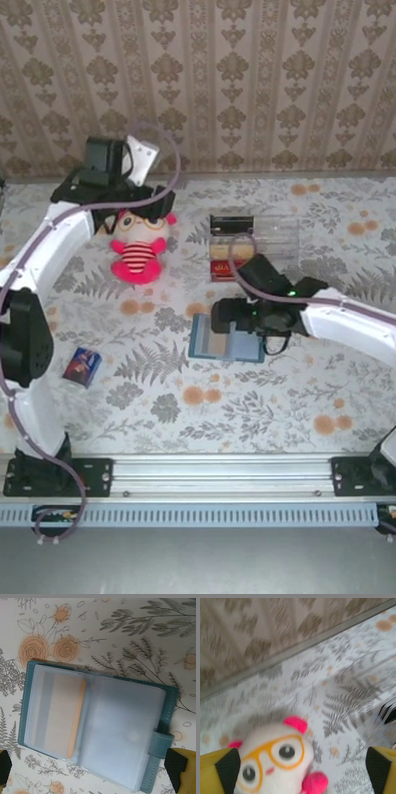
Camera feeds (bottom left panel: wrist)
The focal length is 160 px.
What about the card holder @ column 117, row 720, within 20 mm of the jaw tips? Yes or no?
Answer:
No.
